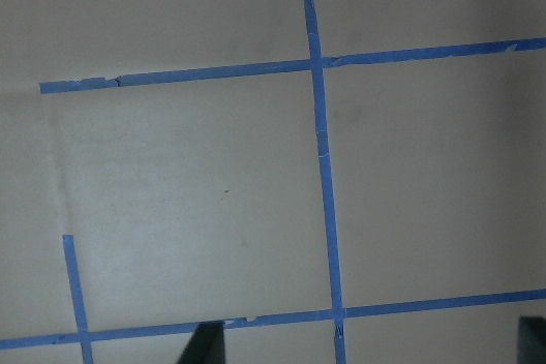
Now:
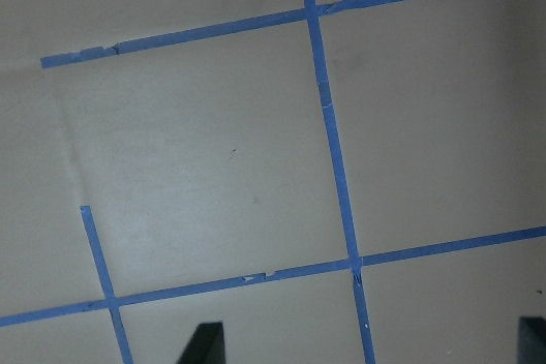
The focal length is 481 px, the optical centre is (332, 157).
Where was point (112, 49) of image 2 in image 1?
[114, 80]
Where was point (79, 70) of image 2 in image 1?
[78, 99]
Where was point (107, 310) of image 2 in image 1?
[78, 345]
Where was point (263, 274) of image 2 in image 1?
[244, 319]
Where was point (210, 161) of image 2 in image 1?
[201, 200]
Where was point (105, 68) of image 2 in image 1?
[106, 99]
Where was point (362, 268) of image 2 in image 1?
[345, 320]
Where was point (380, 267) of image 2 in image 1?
[362, 320]
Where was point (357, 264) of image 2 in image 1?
[340, 315]
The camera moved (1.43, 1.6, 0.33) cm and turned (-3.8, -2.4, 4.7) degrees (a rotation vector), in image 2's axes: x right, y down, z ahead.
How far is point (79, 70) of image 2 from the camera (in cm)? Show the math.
Same point in image 1: (78, 99)
Lens distortion: small
Without the rotation = (78, 99) rotated by (3.8, 2.4, -4.7) degrees = (96, 88)
Disparity in y = 88 - 70 = 18 px
Pixels from centre = 88 - 157 = -69 px
Depth = (focal length * move down - pixels from centre * move ahead) / disparity = (481 * 1.6 - (-69) * 0.33) / 18 = (769.6 - (-22.77)) / 18 = 792.37 / 18 = 44.0 cm
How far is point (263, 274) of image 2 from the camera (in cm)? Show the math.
Same point in image 1: (244, 319)
Lens distortion: small
Without the rotation = (244, 319) rotated by (3.8, 2.4, -4.7) degrees = (278, 289)
Disparity in x = 278 - 263 = 15 px
Pixels from centre = 278 - 332 = -54 px
Depth = (focal length * move right - pixels from centre * move ahead) / disparity = (481 * 1.43 - (-54) * 0.33) / 15 = (687.83 - (-17.82)) / 15 = 705.65 / 15 = 47.0 cm
